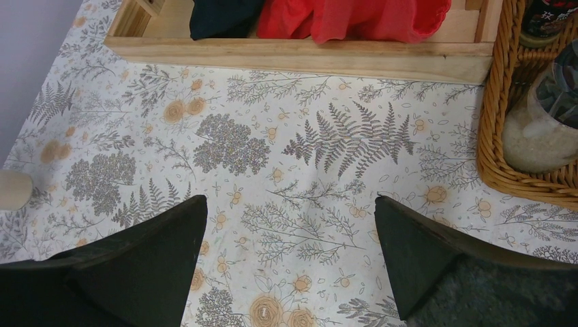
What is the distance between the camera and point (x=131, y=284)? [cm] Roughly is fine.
8
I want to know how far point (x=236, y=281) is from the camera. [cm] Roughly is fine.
35
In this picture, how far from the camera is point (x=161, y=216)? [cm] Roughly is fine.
11
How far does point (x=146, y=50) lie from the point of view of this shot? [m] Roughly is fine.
0.47
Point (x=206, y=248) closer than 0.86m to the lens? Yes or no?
yes
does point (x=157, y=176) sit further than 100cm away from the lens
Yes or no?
no
